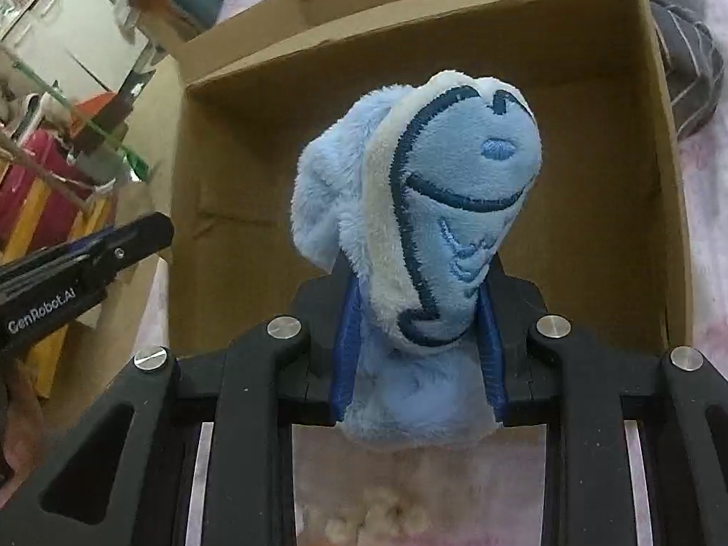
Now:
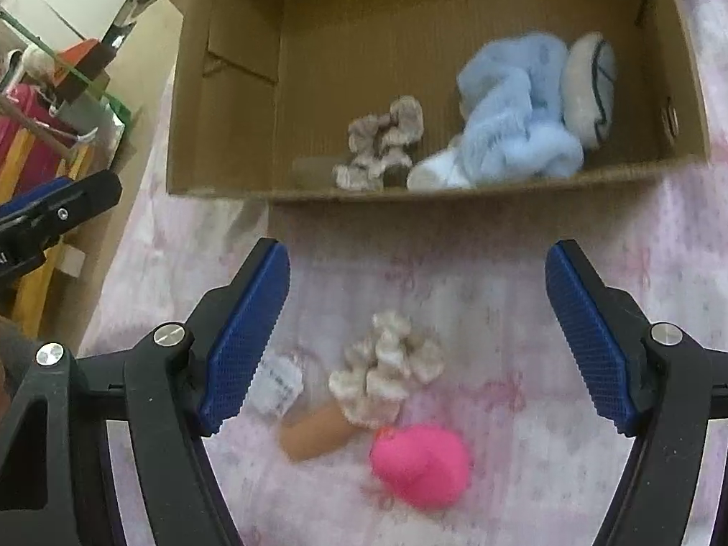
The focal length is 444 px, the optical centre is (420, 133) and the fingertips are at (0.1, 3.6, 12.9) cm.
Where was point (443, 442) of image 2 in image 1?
out of view
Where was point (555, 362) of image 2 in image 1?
[527, 535]
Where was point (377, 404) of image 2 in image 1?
out of view
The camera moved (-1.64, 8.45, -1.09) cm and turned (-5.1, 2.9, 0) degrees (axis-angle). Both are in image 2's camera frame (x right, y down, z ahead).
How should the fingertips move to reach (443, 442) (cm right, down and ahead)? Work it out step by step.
Same point in image 1: out of view, so can't triangulate
Estimated depth ≈ 17.7 cm
Right of the camera ≈ 1.1 cm
Down from the camera ≈ 15.0 cm
Offset = (right, down, depth) - fingertips = (1.1, 15.0, 17.7) - (0.1, 3.6, 12.9) = (1.0, 11.4, 4.8) cm
Between the fingers? no
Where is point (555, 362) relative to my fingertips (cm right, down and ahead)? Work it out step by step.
Same point in image 1: (527, 535)
Lens distortion: too large to triangulate
Estimated depth ≈ 18.5 cm
Right of the camera ≈ 6.4 cm
Down from the camera ≈ 11.0 cm
Offset = (right, down, depth) - fingertips = (6.4, 11.0, 18.5) - (0.1, 3.6, 12.9) = (6.3, 7.4, 5.6) cm
Between the fingers? no
